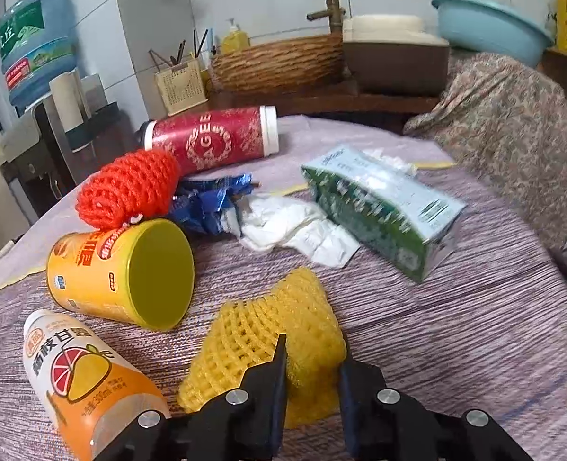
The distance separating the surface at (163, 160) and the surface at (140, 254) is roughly 77 millimeters.
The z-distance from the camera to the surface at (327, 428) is 113 millimeters.
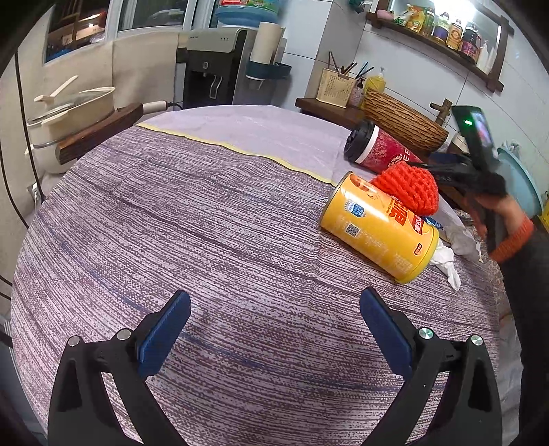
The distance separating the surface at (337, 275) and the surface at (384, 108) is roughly 677 millimeters.
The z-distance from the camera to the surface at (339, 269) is 192 millimeters.
